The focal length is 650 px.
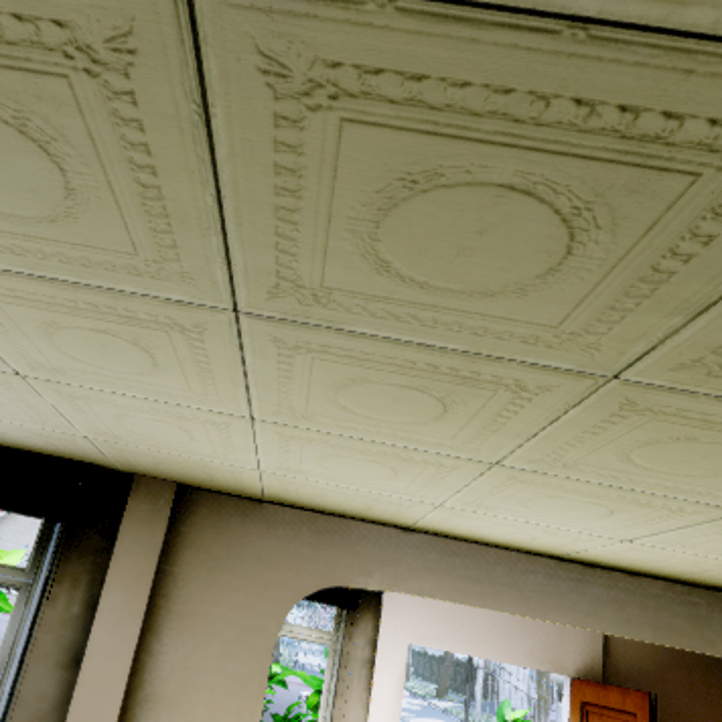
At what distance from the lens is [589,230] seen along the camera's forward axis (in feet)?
3.98

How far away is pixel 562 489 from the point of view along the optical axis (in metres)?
2.89

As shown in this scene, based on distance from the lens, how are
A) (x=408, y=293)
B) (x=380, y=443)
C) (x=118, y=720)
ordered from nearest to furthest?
(x=408, y=293), (x=380, y=443), (x=118, y=720)

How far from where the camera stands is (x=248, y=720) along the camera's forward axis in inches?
154

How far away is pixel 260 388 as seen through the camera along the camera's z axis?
89.4 inches

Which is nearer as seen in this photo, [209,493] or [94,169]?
[94,169]

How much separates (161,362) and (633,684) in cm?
597

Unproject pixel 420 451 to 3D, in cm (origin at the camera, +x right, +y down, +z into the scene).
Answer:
(23, 37, 269)

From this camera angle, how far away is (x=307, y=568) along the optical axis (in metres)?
4.29

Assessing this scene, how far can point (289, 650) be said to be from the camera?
63.0 metres

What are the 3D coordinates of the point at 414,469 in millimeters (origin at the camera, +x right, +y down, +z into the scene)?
(222, 489, 2975)

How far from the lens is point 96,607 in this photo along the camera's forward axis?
403 centimetres

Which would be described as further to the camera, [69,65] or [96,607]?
[96,607]

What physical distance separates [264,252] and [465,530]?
10.4 feet

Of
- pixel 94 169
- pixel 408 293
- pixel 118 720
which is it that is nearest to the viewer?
pixel 94 169

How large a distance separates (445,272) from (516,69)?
0.54 m

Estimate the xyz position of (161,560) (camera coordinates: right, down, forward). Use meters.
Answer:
(-1.35, 1.33, 4.18)

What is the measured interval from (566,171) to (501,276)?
1.11ft

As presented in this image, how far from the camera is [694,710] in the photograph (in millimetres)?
6279

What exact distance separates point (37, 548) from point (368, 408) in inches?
121

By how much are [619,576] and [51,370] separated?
3.84 m

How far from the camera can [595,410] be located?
200 cm
